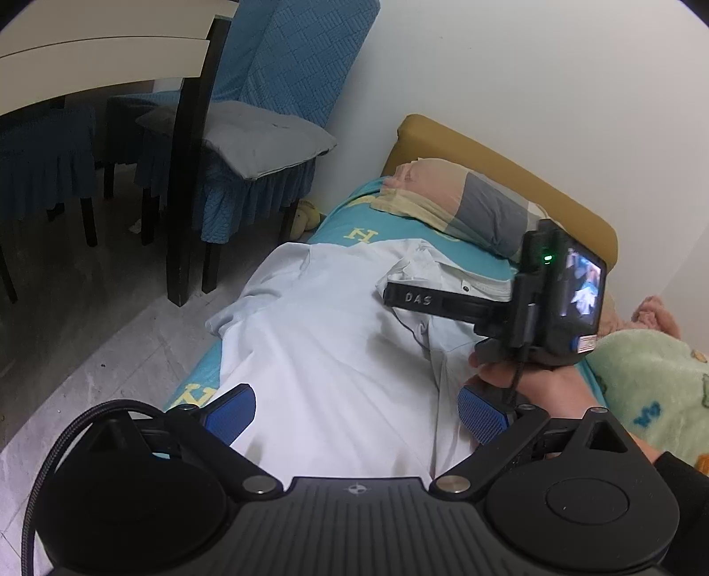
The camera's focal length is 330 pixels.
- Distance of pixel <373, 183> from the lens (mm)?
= 738
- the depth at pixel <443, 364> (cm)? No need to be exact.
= 32
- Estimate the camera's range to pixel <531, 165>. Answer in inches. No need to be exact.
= 35
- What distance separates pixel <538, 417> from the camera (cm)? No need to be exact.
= 8
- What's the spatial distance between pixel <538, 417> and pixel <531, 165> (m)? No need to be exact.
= 1.08
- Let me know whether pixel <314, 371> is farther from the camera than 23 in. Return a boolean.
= false
